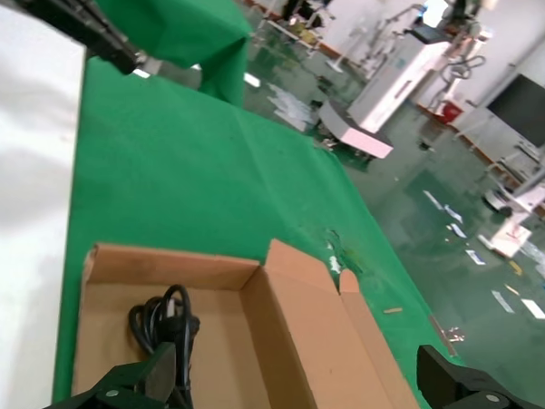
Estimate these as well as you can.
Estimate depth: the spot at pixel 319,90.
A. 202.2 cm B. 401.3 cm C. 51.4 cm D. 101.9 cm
B. 401.3 cm
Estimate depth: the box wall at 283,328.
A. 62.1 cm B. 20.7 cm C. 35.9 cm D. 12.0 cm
C. 35.9 cm
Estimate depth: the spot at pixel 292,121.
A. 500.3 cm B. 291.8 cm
B. 291.8 cm
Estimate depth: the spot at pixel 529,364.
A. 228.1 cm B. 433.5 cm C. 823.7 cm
A. 228.1 cm
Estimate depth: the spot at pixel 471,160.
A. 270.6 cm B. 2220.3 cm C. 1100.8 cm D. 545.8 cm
D. 545.8 cm
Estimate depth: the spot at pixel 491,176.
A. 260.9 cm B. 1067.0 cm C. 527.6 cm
C. 527.6 cm
